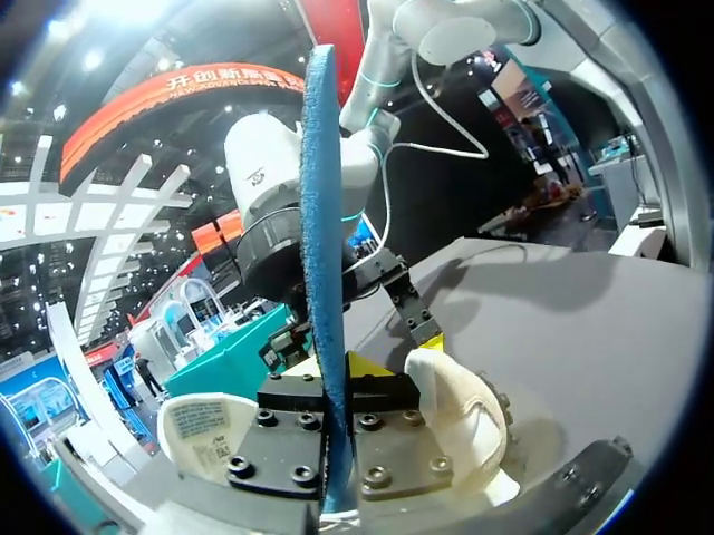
Say the depth of the spot at pixel (x=420, y=363).
(A) 10 cm
(B) 21 cm
(C) 5 cm
-> A
So how far away from us is the insole @ (x=322, y=223) in this picture?
(A) 13 cm
(B) 6 cm
-> B
Out of the spot at pixel (x=544, y=270) and the spot at pixel (x=175, y=261), which one is the farther away?
(A) the spot at pixel (x=544, y=270)
(B) the spot at pixel (x=175, y=261)
-> B
What is the depth value of the spot at pixel (x=224, y=87)?
(A) 284 cm
(B) 176 cm
-> A
How far away from the viewer does the spot at pixel (x=212, y=95) sit?
(A) 292 cm
(B) 488 cm
-> A
Between the spot at pixel (x=478, y=342) and the spot at pixel (x=384, y=272), what's closest to the camera?
(A) the spot at pixel (x=478, y=342)
(B) the spot at pixel (x=384, y=272)
-> B
